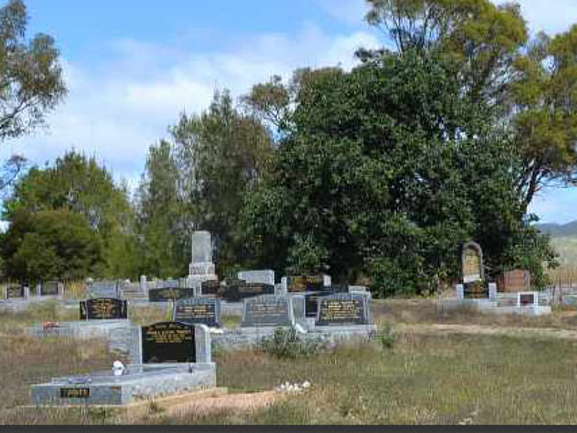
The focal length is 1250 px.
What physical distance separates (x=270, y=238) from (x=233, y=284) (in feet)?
31.0

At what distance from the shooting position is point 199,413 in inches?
452

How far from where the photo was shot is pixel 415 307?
1292 inches

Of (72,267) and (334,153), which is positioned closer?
(334,153)

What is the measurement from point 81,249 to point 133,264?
3503 mm

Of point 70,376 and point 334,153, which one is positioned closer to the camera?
point 70,376

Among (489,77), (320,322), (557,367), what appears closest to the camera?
(557,367)

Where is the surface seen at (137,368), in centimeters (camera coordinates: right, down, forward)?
(-178, 178, 1460)

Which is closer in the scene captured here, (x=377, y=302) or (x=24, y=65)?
(x=377, y=302)

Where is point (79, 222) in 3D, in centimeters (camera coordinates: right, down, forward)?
(-1036, 30, 6147)

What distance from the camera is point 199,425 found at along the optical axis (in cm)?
1027

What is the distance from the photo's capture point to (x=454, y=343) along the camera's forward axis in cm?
2163

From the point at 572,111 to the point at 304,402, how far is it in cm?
3967

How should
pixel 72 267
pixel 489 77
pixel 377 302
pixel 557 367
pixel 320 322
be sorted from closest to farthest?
pixel 557 367 → pixel 320 322 → pixel 377 302 → pixel 489 77 → pixel 72 267

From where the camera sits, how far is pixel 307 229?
141ft

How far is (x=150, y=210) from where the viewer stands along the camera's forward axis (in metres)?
58.1

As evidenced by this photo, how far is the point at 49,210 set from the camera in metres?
63.0

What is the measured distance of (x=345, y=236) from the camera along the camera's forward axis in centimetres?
4281

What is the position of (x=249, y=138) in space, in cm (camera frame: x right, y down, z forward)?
(-171, -339, 5432)

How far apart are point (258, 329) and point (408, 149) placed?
22392 mm

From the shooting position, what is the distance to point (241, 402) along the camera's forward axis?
1243cm

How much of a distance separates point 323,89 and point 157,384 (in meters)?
32.3

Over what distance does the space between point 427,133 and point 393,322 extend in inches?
630
